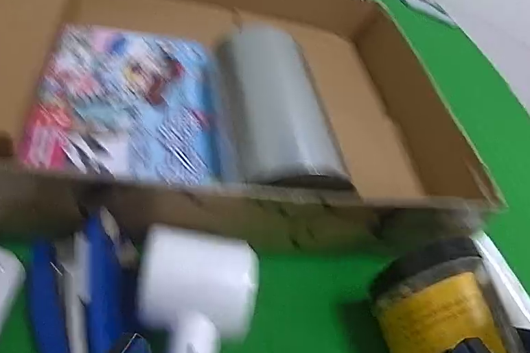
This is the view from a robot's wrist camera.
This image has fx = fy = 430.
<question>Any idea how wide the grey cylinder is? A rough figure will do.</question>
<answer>about 0.07 m</answer>
